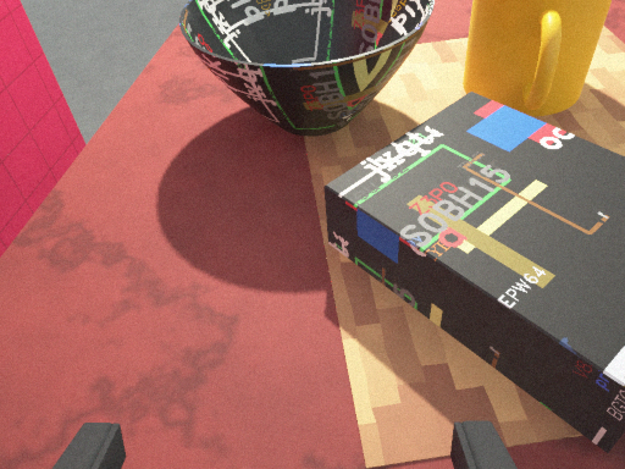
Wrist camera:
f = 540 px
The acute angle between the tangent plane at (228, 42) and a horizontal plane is 59 degrees.
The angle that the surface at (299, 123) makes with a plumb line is 37 degrees.
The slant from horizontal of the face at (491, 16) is 90 degrees.
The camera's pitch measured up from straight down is 45 degrees.
